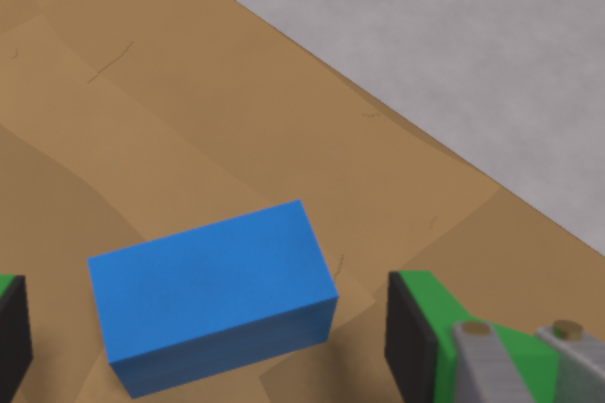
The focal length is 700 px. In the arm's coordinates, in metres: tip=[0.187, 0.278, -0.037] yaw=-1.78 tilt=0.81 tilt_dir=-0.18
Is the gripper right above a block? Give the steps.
Block: pixel (213, 298)
Where the gripper would land if lowered straight down: (220, 388)
Gap right in the picture ≈ 0.000 m
Gap up in the picture ≈ 0.013 m
Picture right, in the arm's axes = (cos(yaw), sin(yaw)) = (cos(-1.78), sin(-1.78)) = (-0.208, -0.978)
Picture up, in the arm's axes = (-sin(yaw), cos(yaw)) = (0.978, -0.208)
Move = gap right × picture right + gap up × picture up = 0.000 × (-0.208, -0.978) + 0.013 × (0.978, -0.208) = (0.013, -0.003) m
New position = tip + move = (0.187, 0.278) + (0.013, -0.003) = (0.200, 0.275) m
Length of the move = √(0.013² + (-0.003)²) = 0.013 m
Lined up (within 0.02 m)? 0.013 < 0.02, so yes
